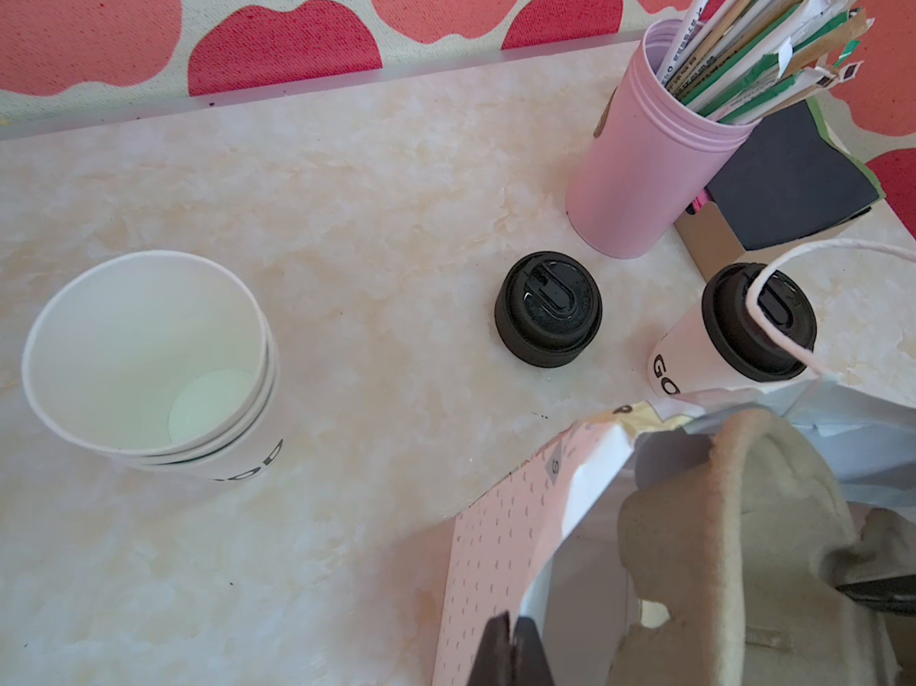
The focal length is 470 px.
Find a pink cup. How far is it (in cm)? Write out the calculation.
Position in the image: (660, 151)
Edge pixels: (608, 110), (701, 190)
Span in pixels = sqrt((701 - 608)^2 + (190 - 110)^2) = 123 px
Actual span: about 10.0 cm
Depth = focal length * actual span / span in pixels = 470 * 10.0 / 123 = 38.2 cm
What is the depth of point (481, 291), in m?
0.419
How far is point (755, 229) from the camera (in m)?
0.473
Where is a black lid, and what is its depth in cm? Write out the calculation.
Position in the image: (549, 301)
Edge pixels: (523, 359), (573, 259)
Span in pixels = sqrt((573 - 523)^2 + (359 - 259)^2) = 112 px
Actual span: about 9.0 cm
Depth = focal length * actual span / span in pixels = 470 * 9.0 / 112 = 37.8 cm
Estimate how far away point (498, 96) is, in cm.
50.8
